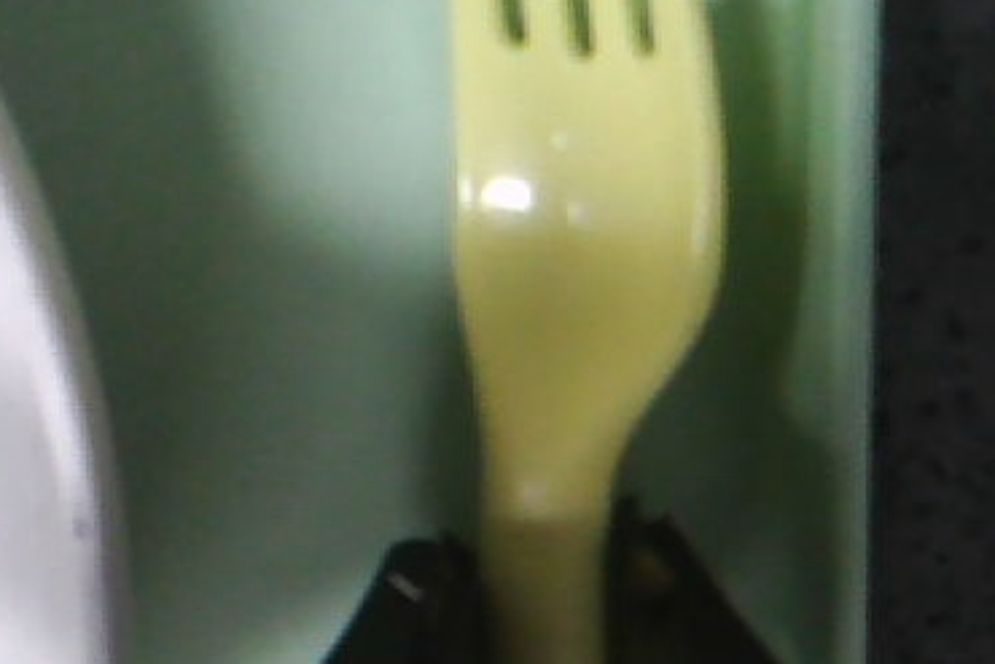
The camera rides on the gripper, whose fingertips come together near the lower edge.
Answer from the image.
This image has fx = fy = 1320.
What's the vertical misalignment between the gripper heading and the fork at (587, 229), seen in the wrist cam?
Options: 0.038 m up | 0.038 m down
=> 0.038 m up
